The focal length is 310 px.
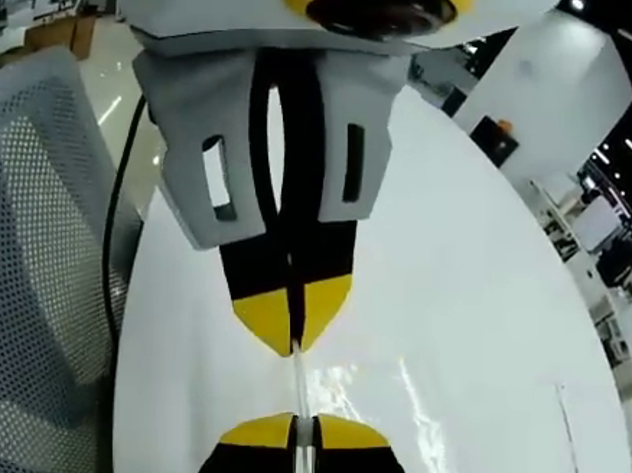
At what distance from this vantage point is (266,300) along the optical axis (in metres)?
0.125

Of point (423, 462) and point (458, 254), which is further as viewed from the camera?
point (458, 254)

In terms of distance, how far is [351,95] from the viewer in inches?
3.79

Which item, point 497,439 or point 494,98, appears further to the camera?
point 494,98

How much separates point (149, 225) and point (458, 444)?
332mm

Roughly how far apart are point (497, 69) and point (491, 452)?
2.148 metres

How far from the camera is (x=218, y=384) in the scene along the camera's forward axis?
17.1 centimetres

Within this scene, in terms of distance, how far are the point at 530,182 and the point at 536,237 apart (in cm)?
134.9

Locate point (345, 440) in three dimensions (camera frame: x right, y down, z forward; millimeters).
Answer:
(10, 66, 82)

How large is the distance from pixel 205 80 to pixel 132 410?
0.584ft

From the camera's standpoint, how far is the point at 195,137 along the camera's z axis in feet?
0.271

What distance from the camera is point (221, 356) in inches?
7.25

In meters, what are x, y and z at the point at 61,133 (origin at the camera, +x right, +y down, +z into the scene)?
(-0.156, -0.070, 0.131)

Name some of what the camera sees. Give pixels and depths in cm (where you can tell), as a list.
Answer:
- table [476,330]: 30.9 cm
- dark cable [107,244]

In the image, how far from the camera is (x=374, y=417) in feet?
0.651

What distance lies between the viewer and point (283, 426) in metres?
0.090

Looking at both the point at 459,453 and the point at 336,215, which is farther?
the point at 459,453

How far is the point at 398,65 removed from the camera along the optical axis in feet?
0.302
